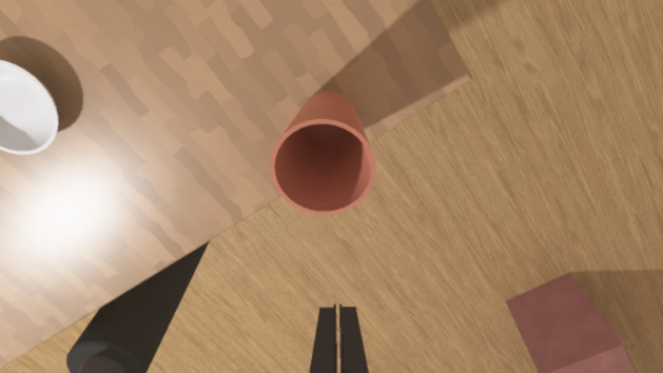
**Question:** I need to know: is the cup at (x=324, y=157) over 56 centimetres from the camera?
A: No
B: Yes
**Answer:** A

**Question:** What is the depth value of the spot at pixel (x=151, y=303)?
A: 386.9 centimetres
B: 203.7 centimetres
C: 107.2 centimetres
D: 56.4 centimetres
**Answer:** D

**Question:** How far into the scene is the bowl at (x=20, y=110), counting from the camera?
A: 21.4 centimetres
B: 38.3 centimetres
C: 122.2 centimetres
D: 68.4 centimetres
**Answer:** B

